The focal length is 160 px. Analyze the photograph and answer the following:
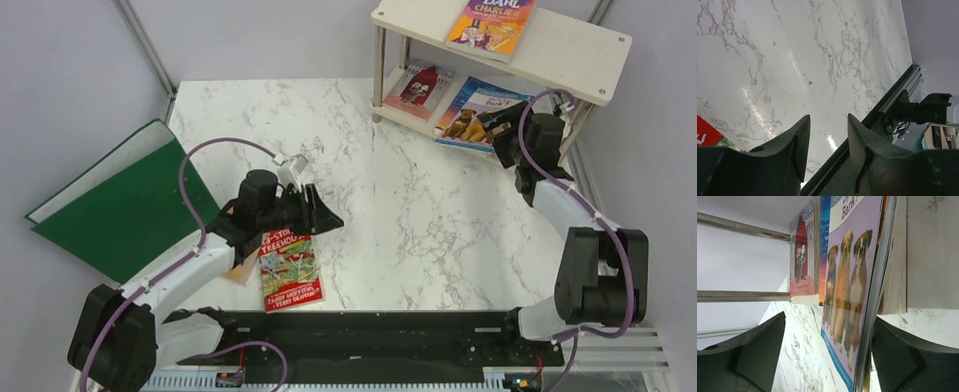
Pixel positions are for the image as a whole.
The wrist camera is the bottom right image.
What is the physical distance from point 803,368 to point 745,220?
451 mm

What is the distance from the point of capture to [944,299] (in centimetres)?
15.5

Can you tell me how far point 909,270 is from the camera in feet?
0.602

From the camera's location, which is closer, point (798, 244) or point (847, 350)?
point (847, 350)

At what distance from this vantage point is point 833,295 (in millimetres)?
211

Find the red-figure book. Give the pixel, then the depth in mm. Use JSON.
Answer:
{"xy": [801, 257], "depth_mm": 372}

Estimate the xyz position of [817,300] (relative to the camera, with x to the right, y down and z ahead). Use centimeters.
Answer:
(-2.0, 1.2, 32.2)

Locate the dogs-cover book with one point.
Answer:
(850,290)

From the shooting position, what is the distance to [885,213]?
0.417 ft

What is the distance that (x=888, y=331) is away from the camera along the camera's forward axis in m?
0.098

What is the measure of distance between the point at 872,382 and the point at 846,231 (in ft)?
0.897

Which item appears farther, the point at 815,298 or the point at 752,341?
the point at 815,298

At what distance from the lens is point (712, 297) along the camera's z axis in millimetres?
325

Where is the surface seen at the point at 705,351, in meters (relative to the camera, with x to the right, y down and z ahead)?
(-0.050, 0.024, 0.065)

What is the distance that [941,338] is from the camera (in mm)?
212

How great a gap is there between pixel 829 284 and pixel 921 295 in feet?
0.388

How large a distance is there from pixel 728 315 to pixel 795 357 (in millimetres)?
426

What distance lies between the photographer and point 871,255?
0.138 meters

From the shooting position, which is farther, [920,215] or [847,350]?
[920,215]
